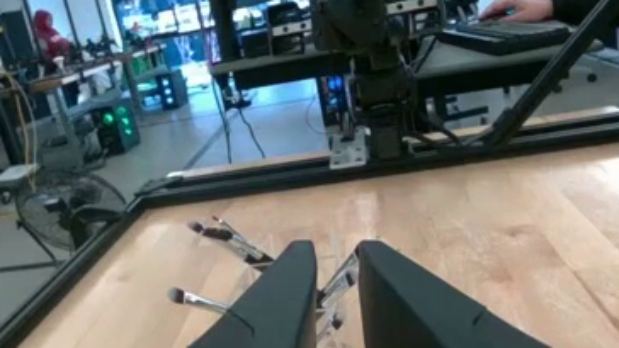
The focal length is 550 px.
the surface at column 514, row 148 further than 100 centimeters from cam no
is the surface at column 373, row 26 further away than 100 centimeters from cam no
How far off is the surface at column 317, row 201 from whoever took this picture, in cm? 72.6 centimeters
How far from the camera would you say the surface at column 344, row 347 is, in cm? 42.1 centimeters
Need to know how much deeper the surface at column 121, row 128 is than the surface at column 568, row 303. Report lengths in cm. 426.2 centimeters
